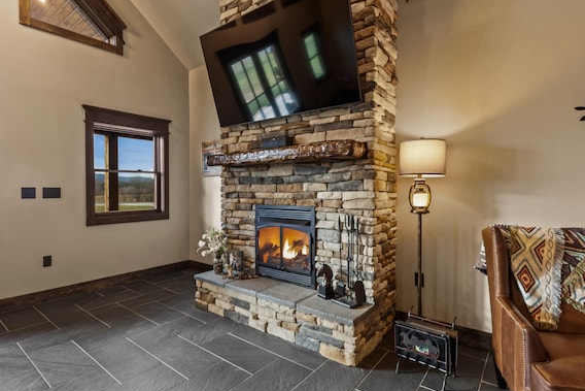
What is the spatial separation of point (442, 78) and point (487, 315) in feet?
6.42

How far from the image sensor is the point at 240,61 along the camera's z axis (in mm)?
3161

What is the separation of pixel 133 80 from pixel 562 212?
4.67 meters

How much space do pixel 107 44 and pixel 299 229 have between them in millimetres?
3330

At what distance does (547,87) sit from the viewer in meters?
2.38

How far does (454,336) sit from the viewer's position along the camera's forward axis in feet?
7.12

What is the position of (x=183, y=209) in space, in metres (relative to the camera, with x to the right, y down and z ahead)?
(-1.65, 0.22, 4.82)

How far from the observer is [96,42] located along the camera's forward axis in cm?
380

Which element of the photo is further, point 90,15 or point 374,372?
point 90,15

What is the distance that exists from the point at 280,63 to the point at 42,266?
332cm

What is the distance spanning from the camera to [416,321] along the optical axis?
7.93ft

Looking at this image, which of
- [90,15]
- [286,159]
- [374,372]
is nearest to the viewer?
[374,372]

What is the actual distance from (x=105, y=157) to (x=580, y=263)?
15.6 ft

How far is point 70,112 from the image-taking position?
3.60 metres

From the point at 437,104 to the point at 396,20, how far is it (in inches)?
34.3

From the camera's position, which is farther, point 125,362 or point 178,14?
point 178,14

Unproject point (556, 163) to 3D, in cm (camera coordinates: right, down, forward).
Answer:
(186, -23, 235)

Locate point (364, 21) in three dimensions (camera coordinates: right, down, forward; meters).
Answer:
(0.57, -1.40, 2.61)

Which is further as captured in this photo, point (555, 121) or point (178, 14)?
point (178, 14)

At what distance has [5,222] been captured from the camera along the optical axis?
10.4 feet

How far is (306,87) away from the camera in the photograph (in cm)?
282

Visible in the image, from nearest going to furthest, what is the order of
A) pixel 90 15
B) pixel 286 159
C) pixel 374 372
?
pixel 374 372 < pixel 286 159 < pixel 90 15

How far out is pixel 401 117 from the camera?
295 cm
